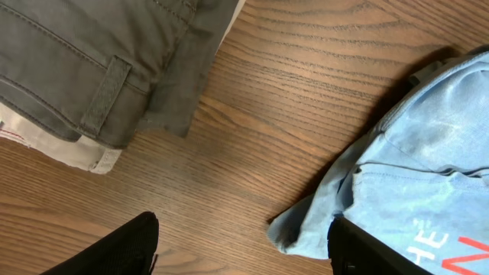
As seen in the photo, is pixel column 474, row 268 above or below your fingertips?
In the photo, pixel column 474, row 268 is below the fingertips.
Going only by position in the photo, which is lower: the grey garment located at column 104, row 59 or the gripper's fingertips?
In the photo, the gripper's fingertips appear lower than the grey garment located at column 104, row 59.
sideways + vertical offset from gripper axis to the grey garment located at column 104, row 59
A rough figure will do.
I'd say 0.08 m to the left and 0.05 m up.
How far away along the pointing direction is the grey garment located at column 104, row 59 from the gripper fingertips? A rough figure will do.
Still 0.07 m.
